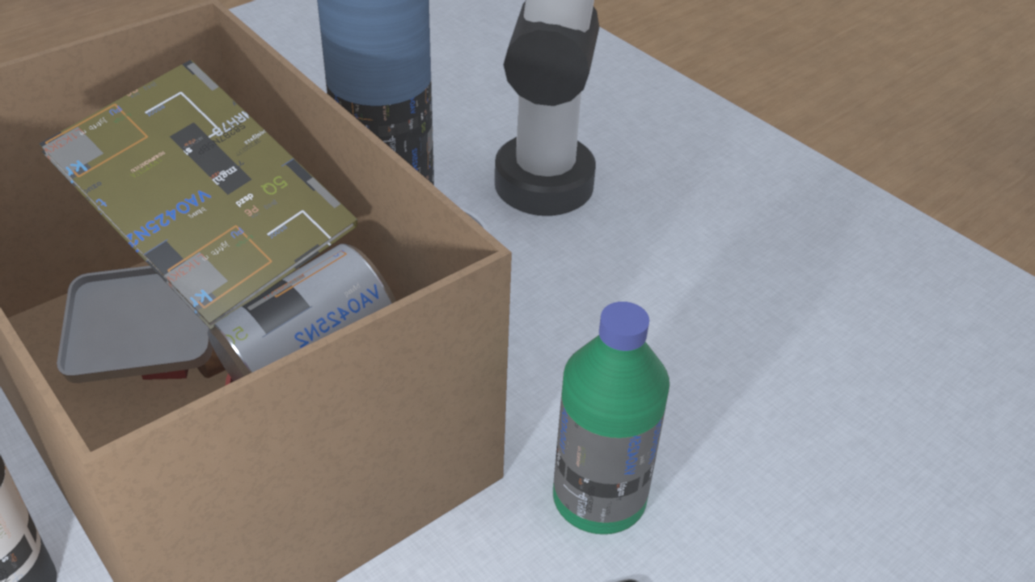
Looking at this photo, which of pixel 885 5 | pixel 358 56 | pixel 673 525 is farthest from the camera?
pixel 885 5

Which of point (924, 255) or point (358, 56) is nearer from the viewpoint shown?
point (358, 56)

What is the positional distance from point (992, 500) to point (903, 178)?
1.49 m

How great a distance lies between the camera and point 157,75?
837 millimetres

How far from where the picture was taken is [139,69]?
0.82m

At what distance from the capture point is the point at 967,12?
2.67m

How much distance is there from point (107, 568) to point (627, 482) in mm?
347

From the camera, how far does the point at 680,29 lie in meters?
2.56

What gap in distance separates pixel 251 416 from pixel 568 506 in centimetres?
26.4

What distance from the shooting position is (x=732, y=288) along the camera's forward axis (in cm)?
93.5

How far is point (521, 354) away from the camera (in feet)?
2.85

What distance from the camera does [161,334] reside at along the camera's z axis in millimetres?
812

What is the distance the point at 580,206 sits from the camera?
39.58 inches

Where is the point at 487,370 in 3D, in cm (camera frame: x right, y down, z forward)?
(-2.0, 5.1, 68.1)

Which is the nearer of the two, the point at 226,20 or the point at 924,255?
the point at 226,20

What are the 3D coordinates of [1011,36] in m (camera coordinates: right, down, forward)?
(1.209, -0.623, 2.586)

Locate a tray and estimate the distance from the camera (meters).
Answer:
[128,327], 0.816 meters

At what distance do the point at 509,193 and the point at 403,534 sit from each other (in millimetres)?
377
